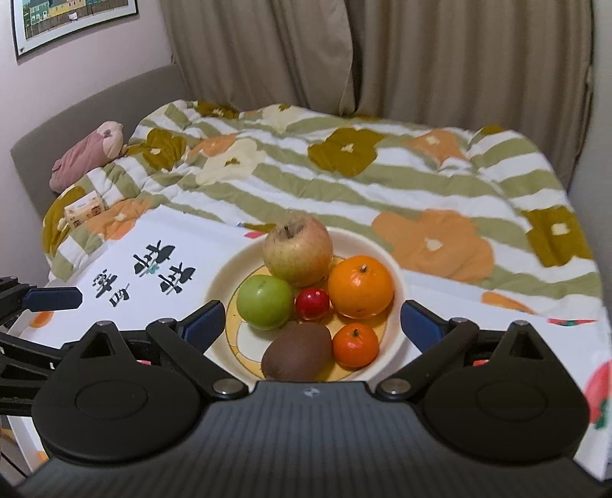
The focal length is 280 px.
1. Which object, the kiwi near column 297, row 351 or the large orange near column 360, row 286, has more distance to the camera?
The large orange
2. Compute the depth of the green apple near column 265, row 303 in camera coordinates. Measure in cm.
24.0 centimeters
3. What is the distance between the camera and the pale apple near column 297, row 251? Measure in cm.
26.3 centimeters
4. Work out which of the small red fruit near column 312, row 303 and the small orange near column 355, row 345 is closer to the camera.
The small orange
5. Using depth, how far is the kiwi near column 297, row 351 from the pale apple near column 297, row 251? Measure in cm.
9.3 centimeters
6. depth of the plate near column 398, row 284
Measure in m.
0.257 meters
